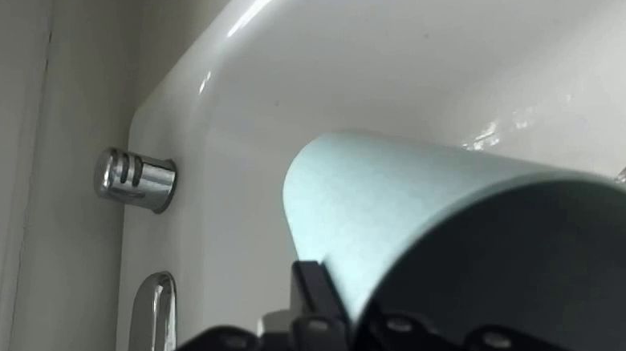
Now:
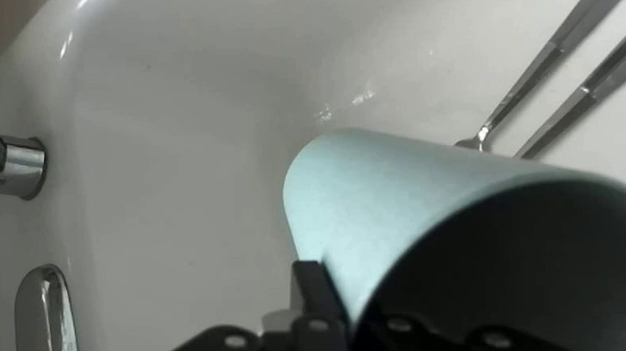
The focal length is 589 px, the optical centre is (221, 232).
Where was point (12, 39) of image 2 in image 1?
[167, 75]
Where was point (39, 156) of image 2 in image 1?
[170, 176]
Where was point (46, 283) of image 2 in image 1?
[159, 288]
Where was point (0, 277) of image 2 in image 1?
[128, 278]
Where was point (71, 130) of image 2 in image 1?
[200, 154]
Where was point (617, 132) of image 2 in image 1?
out of view
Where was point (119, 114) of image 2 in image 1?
[244, 144]
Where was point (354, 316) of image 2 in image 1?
on the gripper
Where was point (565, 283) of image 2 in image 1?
[572, 322]
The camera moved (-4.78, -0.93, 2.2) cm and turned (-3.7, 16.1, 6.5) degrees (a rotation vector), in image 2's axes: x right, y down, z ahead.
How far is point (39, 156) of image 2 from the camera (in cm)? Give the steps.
Same point in image 1: (170, 176)
Lens distortion: small
Without the rotation = (170, 176) rotated by (3.7, -16.1, -6.5) degrees = (-16, 148)
Shift in x = -16 - 39 = -55 px
Pixels from centre = -16 - 221 = -237 px
Depth = (focal length · move right - pixels from centre · move ahead) / shift = (589 · (-4.78) - (-237) · 2.2) / (-55) = (-2815.42 - (-521.4)) / (-55) = -2294.02 / (-55) = 41.7 cm
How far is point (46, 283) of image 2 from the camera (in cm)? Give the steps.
Same point in image 1: (159, 288)
Lens distortion: small
Without the rotation = (159, 288) rotated by (3.7, -16.1, -6.5) degrees = (-12, 269)
Shift in x = -12 - 46 = -58 px
Pixels from centre = -12 - 221 = -233 px
Depth = (focal length · move right - pixels from centre · move ahead) / shift = (589 · (-4.78) - (-233) · 2.2) / (-58) = (-2815.42 - (-512.6)) / (-58) = -2302.82 / (-58) = 39.7 cm
